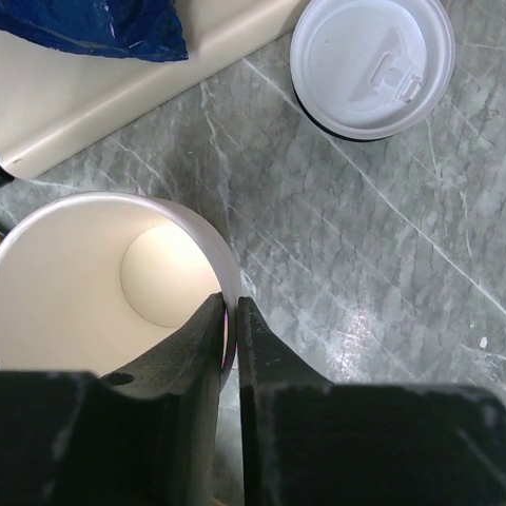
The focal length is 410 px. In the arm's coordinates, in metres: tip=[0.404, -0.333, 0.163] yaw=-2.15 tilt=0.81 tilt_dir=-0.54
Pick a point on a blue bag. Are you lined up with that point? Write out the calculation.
Blue bag: pixel (114, 28)
Going straight down, the gripper lands at: (249, 267)
Error right in the picture ≈ -0.070 m
Error up in the picture ≈ 0.132 m
Picture right, in the arm's axes = (cos(yaw), sin(yaw)) = (cos(-2.15), sin(-2.15)) = (-0.547, -0.837)
Picture up, in the arm's axes = (-sin(yaw), cos(yaw)) = (0.837, -0.547)
Move = error right × picture right + error up × picture up = -0.070 × (-0.547, -0.837) + 0.132 × (0.837, -0.547) = (0.149, -0.014) m
Target = tip + move = (0.404, -0.333) + (0.149, -0.014) = (0.553, -0.347) m
Length of the move = √(0.149² + (-0.014)²) = 0.150 m
Lined up (within 0.02 m)? 0.150 ≥ 0.02, so no
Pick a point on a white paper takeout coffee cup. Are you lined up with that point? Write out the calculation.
White paper takeout coffee cup: pixel (102, 273)
Going straight down, the gripper lands at: (249, 267)
Error right in the picture ≈ -0.066 m
Error up in the picture ≈ 0.006 m
Picture right, in the arm's axes = (cos(yaw), sin(yaw)) = (cos(-2.15), sin(-2.15)) = (-0.547, -0.837)
Picture up, in the arm's axes = (-sin(yaw), cos(yaw)) = (0.837, -0.547)
Move = error right × picture right + error up × picture up = -0.066 × (-0.547, -0.837) + 0.006 × (0.837, -0.547) = (0.041, 0.052) m
Target = tip + move = (0.404, -0.333) + (0.041, 0.052) = (0.445, -0.281) m
Length of the move = √(0.041² + 0.052²) = 0.066 m
Lined up (within 0.02 m)? 0.066 ≥ 0.02, so no
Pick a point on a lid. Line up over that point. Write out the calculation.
Lid: pixel (373, 60)
Going straight down, the gripper lands at: (249, 267)
Error right in the picture ≈ 0.075 m
Error up in the picture ≈ 0.130 m
Picture right, in the arm's axes = (cos(yaw), sin(yaw)) = (cos(-2.15), sin(-2.15)) = (-0.547, -0.837)
Picture up, in the arm's axes = (-sin(yaw), cos(yaw)) = (0.837, -0.547)
Move = error right × picture right + error up × picture up = 0.075 × (-0.547, -0.837) + 0.130 × (0.837, -0.547) = (0.068, -0.134) m
Target = tip + move = (0.404, -0.333) + (0.068, -0.134) = (0.472, -0.467) m
Length of the move = √(0.068² + (-0.134)²) = 0.150 m
Lined up before the move (within 0.02 m)? 0.150 ≥ 0.02, so no
